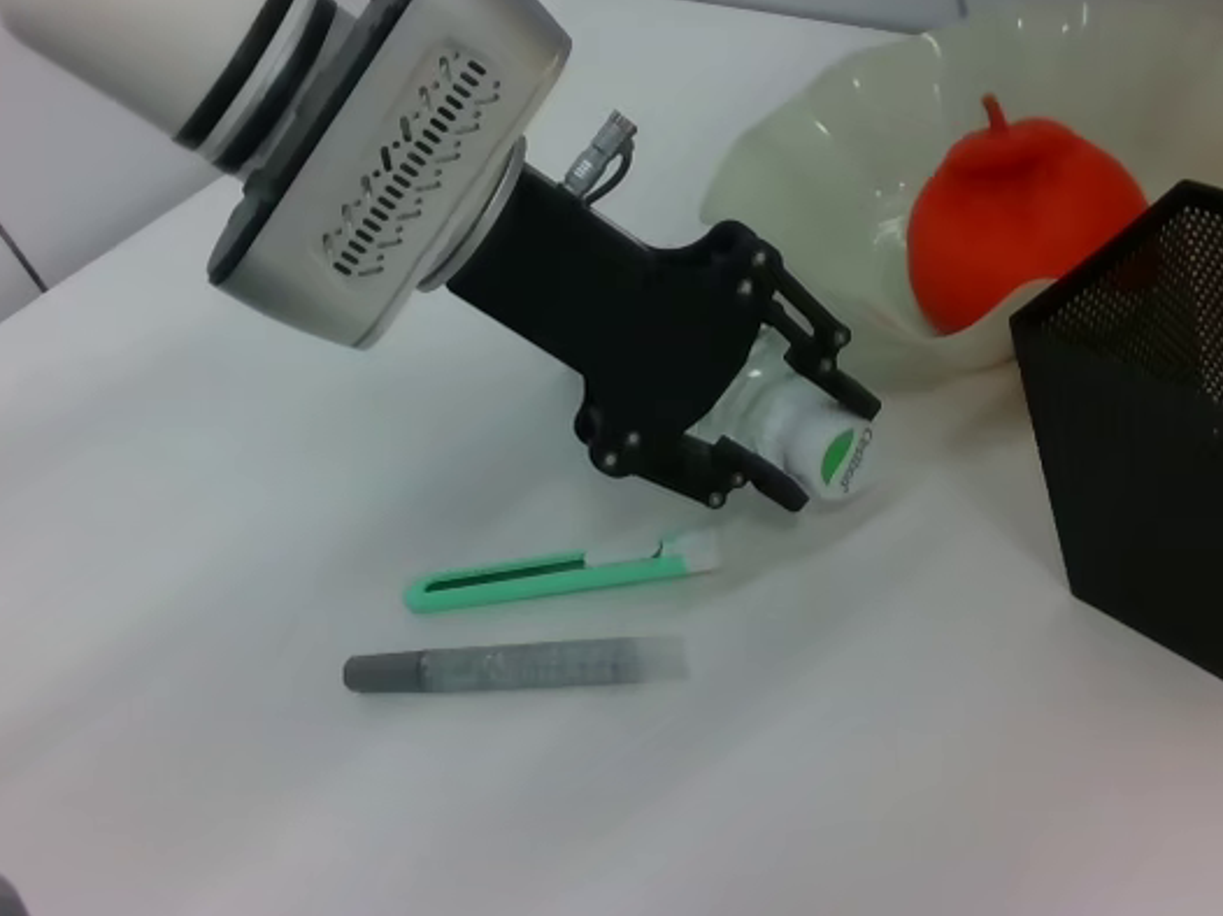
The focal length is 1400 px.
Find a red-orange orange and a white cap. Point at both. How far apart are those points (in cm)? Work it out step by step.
Red-orange orange: at (1017, 222), depth ≈ 51.0 cm
White cap: at (831, 461), depth ≈ 47.0 cm
Offset across the image ≈ 11.2 cm
Depth offset = 51.0 − 47.0 = 4.0 cm
Total distance = √(offset across the image² + depth offset²) = √(11.2² + 4.0²) = 11.9 cm
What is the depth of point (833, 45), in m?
0.777
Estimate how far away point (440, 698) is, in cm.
50.0
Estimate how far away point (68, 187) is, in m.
0.916
